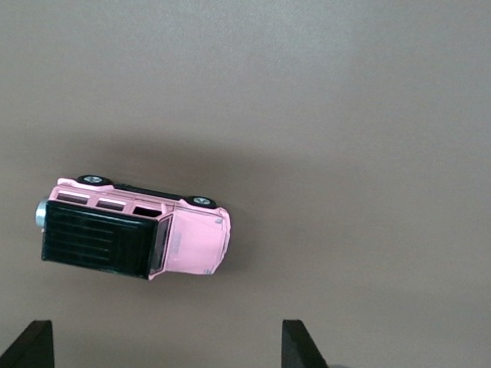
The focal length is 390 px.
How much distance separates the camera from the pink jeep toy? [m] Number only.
0.245
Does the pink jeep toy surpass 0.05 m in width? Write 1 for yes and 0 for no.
1
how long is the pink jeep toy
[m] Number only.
0.130
